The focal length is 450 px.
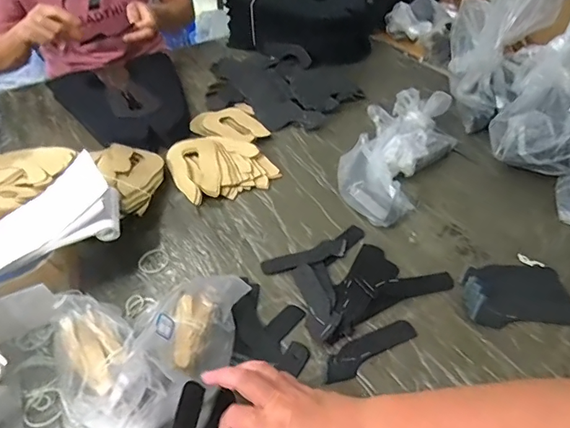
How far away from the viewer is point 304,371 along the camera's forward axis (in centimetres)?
50.4

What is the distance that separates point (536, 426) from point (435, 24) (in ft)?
3.33

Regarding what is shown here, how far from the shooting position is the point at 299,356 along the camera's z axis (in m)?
0.51

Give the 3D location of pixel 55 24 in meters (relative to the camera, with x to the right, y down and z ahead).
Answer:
(-0.412, -0.340, 0.821)

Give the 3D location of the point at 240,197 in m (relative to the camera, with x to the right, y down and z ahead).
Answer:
(-0.070, -0.026, 0.726)

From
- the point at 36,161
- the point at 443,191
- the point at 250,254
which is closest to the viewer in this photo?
the point at 250,254

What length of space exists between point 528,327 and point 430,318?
0.11 meters

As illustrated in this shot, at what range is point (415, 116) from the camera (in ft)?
2.52

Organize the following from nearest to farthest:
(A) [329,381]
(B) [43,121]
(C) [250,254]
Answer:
(A) [329,381] < (C) [250,254] < (B) [43,121]

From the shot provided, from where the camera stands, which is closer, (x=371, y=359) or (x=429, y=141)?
(x=371, y=359)

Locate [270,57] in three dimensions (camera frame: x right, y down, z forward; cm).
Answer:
(-3.4, -36.8, 105.9)

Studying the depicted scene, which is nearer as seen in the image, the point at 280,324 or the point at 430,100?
the point at 280,324

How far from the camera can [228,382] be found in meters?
0.41

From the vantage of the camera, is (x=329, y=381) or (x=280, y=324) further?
(x=280, y=324)

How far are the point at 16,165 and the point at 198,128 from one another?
1.015 ft

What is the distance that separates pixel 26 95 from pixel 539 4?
1.01m

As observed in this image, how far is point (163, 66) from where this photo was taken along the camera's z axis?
973mm

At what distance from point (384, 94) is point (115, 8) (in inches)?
25.12

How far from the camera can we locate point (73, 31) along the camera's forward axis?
87.8cm

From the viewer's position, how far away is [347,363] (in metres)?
0.51

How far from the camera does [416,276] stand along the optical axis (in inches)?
23.14

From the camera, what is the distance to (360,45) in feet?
3.29

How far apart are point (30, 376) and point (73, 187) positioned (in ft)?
0.71
